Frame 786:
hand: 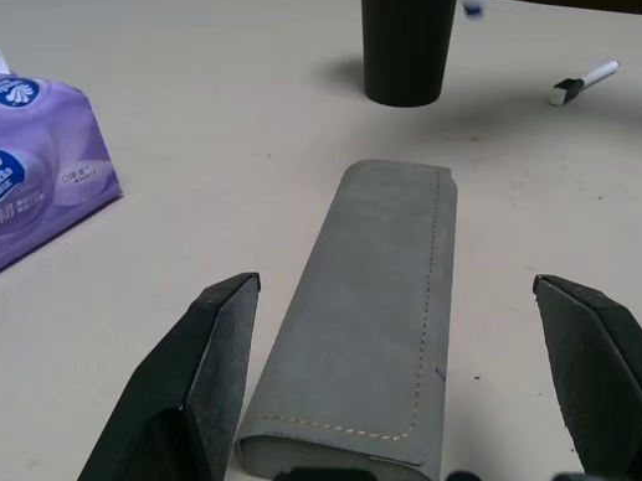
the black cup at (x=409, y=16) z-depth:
32 centimetres
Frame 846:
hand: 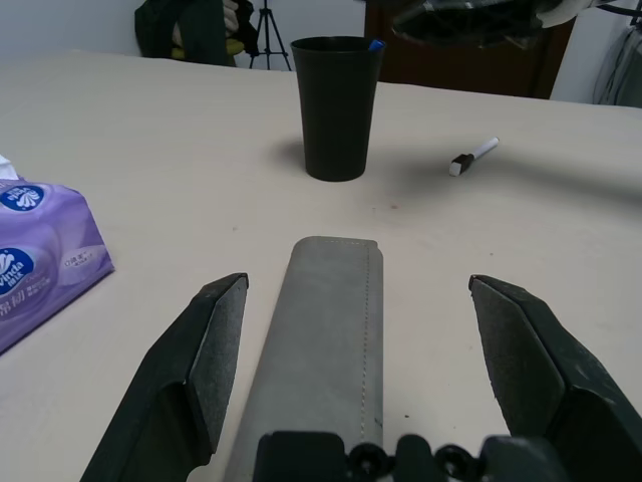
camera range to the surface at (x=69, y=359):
21 centimetres
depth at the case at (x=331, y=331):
19 centimetres
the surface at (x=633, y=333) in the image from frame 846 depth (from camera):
22 centimetres
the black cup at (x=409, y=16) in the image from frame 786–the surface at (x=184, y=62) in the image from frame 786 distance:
23 centimetres
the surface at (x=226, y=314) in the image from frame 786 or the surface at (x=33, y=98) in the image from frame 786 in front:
The surface at (x=226, y=314) in the image from frame 786
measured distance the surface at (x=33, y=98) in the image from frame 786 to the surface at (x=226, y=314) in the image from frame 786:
19 centimetres
